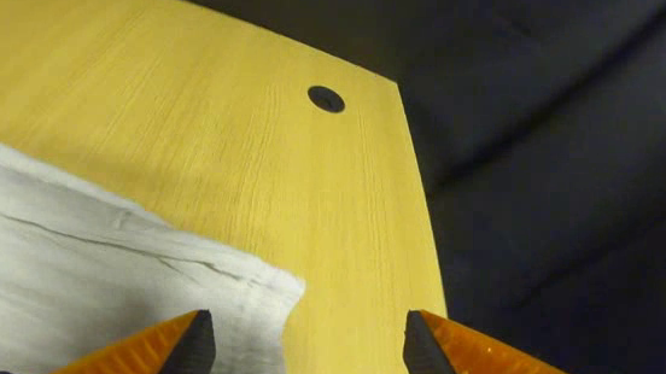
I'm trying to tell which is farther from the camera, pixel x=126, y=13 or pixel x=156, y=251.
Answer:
pixel x=126, y=13
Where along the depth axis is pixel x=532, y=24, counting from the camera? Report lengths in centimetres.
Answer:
46.9
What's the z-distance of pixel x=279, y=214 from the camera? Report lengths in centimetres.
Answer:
33.0
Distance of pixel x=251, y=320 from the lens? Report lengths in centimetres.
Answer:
25.1
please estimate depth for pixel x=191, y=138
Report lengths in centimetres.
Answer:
33.7
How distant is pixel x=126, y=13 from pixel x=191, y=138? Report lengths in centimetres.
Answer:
26.5
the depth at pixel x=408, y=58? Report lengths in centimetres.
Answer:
57.2
